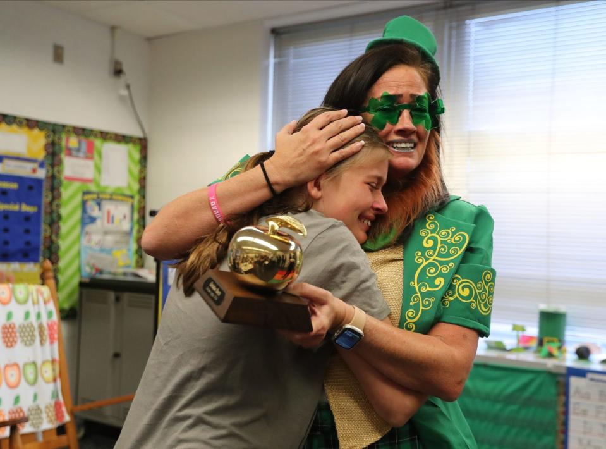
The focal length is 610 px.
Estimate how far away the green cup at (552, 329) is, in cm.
331.8
